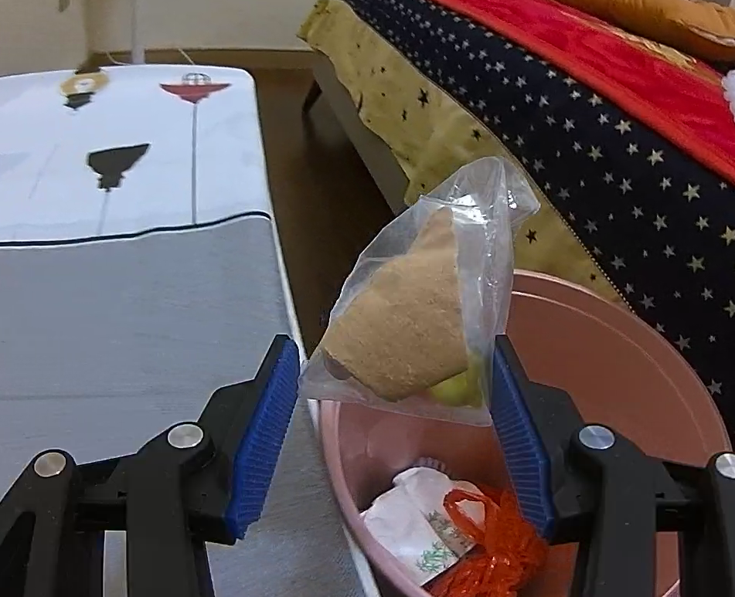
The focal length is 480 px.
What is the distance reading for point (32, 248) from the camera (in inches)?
10.11

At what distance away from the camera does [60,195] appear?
0.980 feet

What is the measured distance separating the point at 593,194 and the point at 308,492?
0.968 ft

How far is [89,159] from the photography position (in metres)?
0.336

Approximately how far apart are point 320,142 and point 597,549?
4.013ft

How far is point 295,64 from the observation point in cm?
150.4

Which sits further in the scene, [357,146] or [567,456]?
[357,146]

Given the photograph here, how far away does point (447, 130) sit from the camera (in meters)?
0.503

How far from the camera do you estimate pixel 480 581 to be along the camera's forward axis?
336 mm

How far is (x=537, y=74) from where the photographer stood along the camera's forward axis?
1.233 ft

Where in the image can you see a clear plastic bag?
(421, 318)

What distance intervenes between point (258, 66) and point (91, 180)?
4.397 feet

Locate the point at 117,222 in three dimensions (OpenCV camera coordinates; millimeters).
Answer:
(-169, -45, 287)

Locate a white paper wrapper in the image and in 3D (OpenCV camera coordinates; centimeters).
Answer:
(417, 519), at (4.0, 19.2, 37.8)

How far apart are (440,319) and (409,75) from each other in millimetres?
587

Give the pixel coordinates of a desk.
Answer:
(8, 326)

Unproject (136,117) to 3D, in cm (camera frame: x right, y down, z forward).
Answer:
(-22.6, -16.6, 39.5)

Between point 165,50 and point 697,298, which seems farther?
point 165,50

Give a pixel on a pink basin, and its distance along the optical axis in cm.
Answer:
(618,341), 31.2 cm

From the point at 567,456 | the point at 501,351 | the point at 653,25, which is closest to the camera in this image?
the point at 567,456

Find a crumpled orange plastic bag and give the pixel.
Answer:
(491, 550)

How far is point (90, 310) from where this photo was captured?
23.3 centimetres
